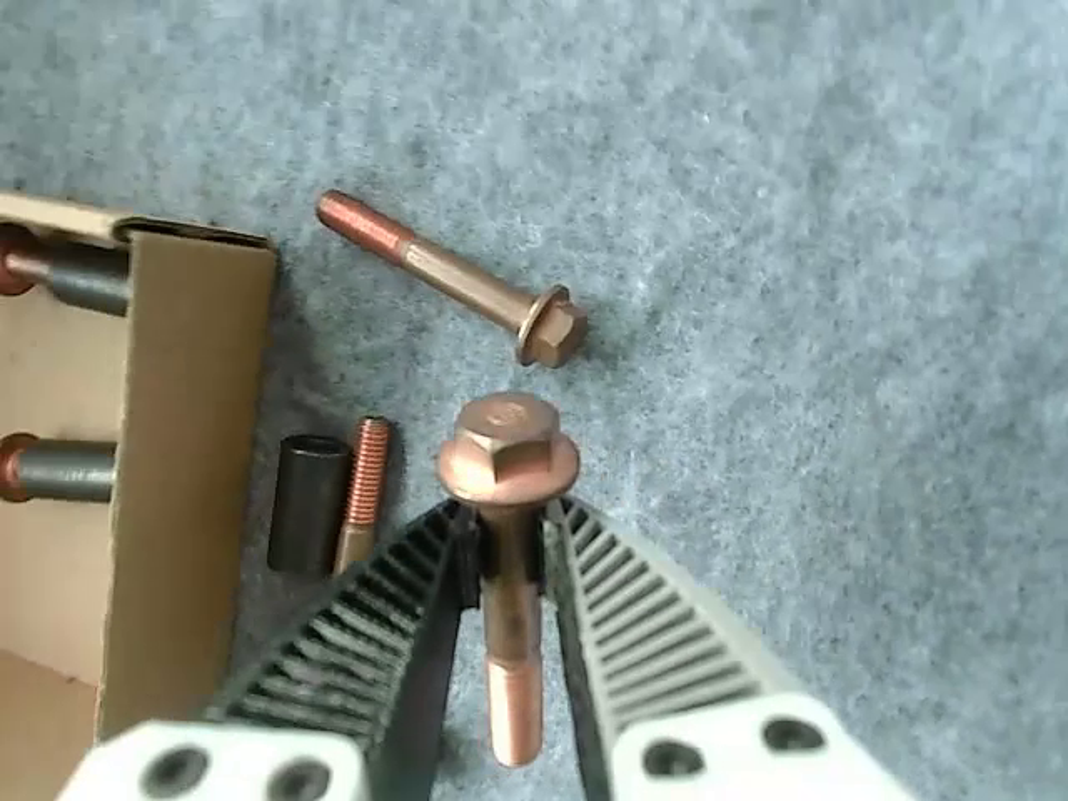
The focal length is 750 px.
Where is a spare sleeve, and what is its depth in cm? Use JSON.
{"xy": [306, 528], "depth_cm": 19.4}
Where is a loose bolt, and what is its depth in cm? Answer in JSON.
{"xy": [458, 279], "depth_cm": 18.0}
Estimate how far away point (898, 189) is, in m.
0.160
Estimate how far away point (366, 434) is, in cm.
19.4
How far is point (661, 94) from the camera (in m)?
0.170
